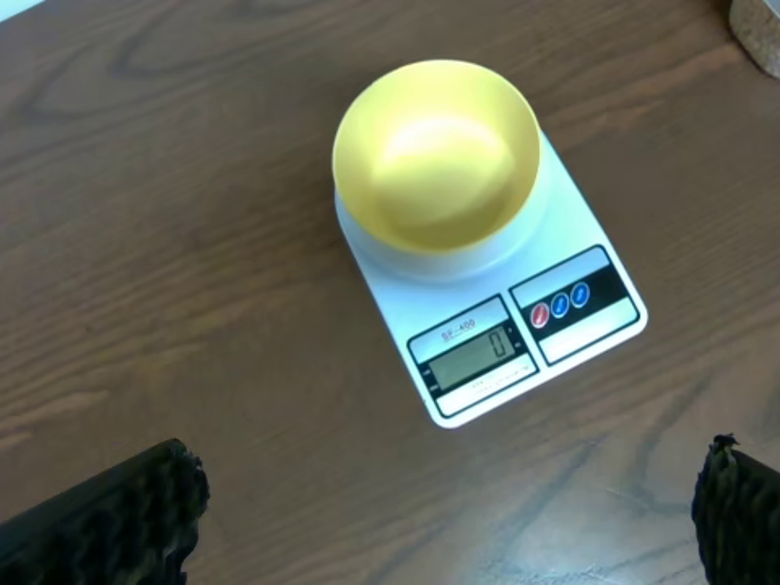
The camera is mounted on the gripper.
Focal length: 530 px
1. Gripper needs to face the pale yellow-green bowl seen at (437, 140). What's the shift across and up/down? Use inches. Reply in plain English.
Move 0.4 inches to the left and 0.5 inches up to align with the pale yellow-green bowl.
2. distance left right from fingers to the display? Use inches. Reply in plain English.
For the display: 0.8 inches to the right.
3. Is the white scale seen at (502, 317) less than 20 inches away from the gripper tips or not?
yes
4. If we only count the gripper's forward direction, how far is the display from the fingertips? Use inches. Reply in plain English.
About 8.3 inches, forward only.
5. What forward advance puts the fingertips level with the pale yellow-green bowl? Use inches. Reply in plain English.
Something like 10.7 inches.
